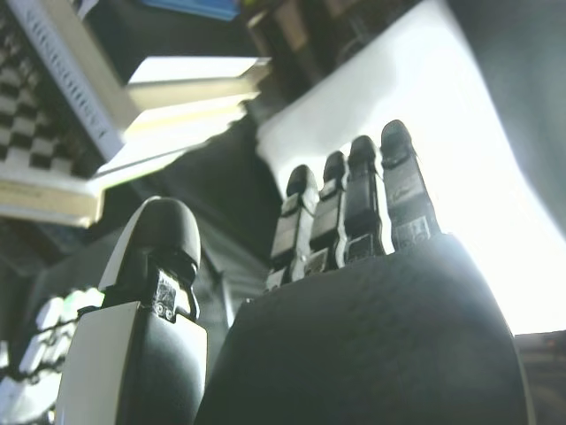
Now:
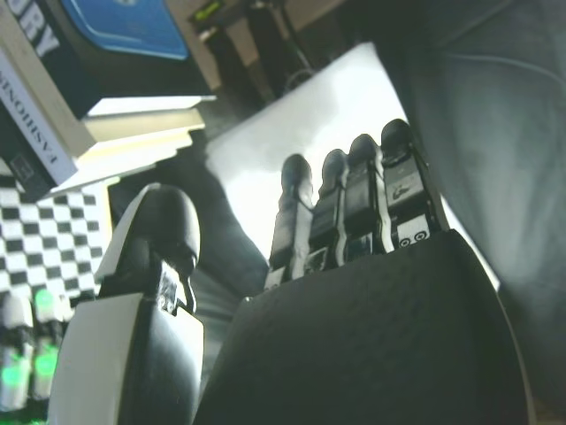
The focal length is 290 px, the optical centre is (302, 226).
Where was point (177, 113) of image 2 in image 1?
[226, 81]
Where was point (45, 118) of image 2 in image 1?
[92, 89]
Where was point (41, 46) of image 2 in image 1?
[82, 9]
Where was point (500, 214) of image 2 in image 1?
out of view
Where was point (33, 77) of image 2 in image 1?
[77, 45]
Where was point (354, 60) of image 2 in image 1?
[415, 20]
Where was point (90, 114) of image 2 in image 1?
[135, 81]
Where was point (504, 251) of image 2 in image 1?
out of view
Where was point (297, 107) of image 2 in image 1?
[351, 81]
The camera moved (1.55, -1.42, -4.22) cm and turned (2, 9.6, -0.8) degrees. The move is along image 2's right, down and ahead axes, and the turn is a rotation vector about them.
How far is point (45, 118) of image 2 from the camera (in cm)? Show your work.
In image 1: (92, 89)
Lens distortion: small
Without the rotation = (92, 89) rotated by (-2, -9.6, 0.8) degrees = (14, 78)
Disparity in y = 78 - 118 = -40 px
Pixels from centre = 78 - 226 = -148 px
Depth = (focal length · move down - pixels from centre · move ahead) / disparity = (290 · (-1.42) - (-148) · (-4.22)) / (-40) = (-411.8 - 624.56) / (-40) = -1036.36 / (-40) = 25.9 cm
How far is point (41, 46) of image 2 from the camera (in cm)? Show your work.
In image 1: (82, 9)
Lens distortion: too large to triangulate
Depth ≈ 23.8 cm
